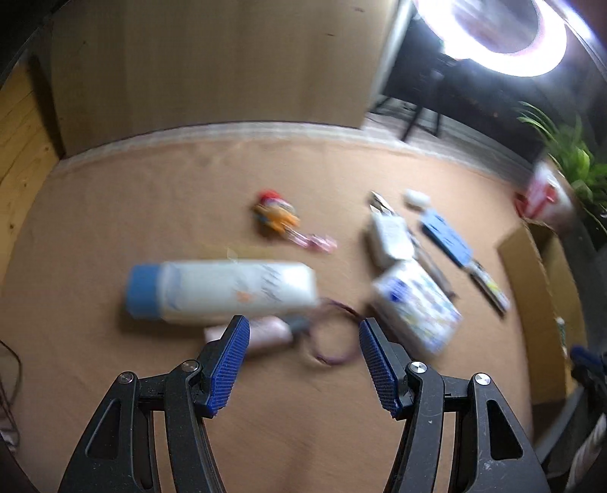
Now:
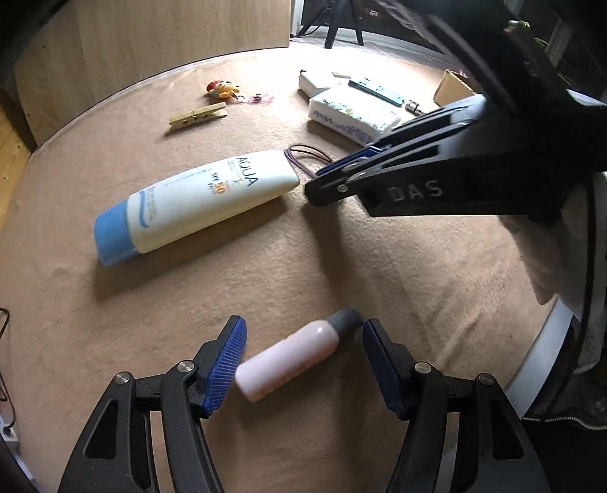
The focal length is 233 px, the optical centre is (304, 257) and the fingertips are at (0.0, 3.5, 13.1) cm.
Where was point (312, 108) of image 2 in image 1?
[375, 297]
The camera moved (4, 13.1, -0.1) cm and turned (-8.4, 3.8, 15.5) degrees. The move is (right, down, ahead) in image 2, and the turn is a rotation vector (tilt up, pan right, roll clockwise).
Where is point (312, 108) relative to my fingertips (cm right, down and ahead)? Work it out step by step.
Same point in image 1: (375, 297)
Lens distortion: too large to triangulate
Estimated depth ≈ 18.5 cm
Right of the camera ≈ 0.8 cm
Down from the camera ≈ -13.9 cm
From the fingertips = (right, down, depth) - fingertips = (0.8, -13.9, 18.5) - (0.0, 3.5, 13.1) = (0.8, -17.4, 5.4) cm
Would closing now pinch that exact spot? no
